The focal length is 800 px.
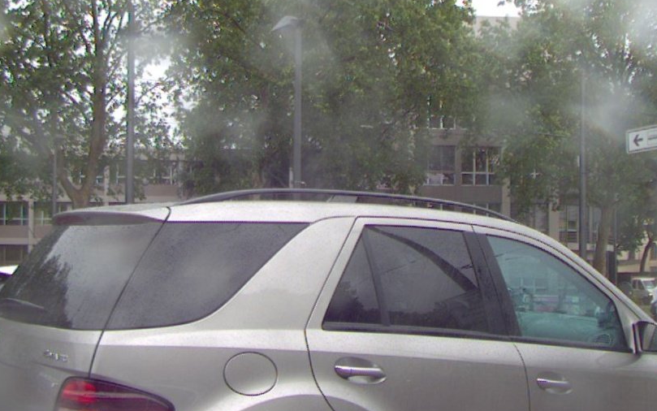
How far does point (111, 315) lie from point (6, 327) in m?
0.34

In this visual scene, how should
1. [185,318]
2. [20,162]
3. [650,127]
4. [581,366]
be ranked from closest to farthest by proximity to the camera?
1. [185,318]
2. [581,366]
3. [650,127]
4. [20,162]

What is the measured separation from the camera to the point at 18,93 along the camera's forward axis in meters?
34.4

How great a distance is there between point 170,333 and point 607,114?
51209 mm

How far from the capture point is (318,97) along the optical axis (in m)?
29.5

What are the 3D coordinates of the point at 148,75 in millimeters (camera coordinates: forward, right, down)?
(39922, -9104, -6236)

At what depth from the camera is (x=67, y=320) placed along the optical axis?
247cm

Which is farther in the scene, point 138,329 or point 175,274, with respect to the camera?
point 175,274

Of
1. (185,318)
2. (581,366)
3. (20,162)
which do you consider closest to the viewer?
(185,318)

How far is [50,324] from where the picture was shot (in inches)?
97.5

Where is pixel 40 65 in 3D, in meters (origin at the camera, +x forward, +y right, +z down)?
(30.55, -11.21, -5.22)

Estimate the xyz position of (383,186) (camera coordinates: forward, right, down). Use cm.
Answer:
(5087, 335, -113)

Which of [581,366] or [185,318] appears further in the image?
[581,366]

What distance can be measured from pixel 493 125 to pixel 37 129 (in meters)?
29.0

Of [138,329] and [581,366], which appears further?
[581,366]

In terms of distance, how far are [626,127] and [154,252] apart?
49.9ft

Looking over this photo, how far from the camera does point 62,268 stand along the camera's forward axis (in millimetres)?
2538

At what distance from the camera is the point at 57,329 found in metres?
2.47

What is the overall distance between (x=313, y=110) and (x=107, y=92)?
10.6 m

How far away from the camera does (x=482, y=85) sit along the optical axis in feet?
163

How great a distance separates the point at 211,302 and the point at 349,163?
137 feet

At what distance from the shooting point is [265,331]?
9.47 ft

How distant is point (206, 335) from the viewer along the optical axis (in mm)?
2758
